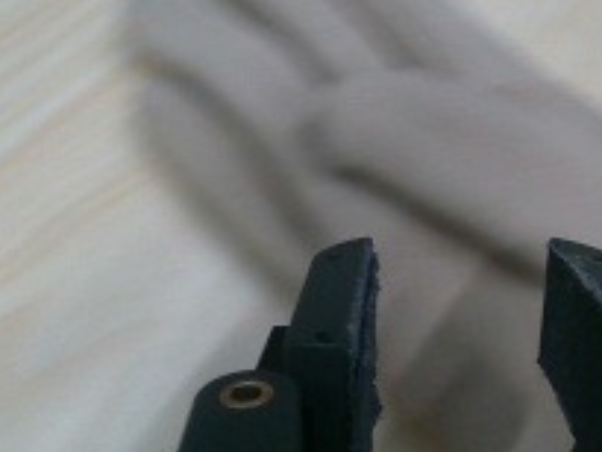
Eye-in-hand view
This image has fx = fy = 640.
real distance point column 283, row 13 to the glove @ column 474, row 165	6.7 cm
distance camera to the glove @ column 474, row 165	14.0 cm
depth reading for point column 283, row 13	17.1 cm
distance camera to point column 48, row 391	13.0 cm
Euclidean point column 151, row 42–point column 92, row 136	3.0 cm
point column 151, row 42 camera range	16.9 cm
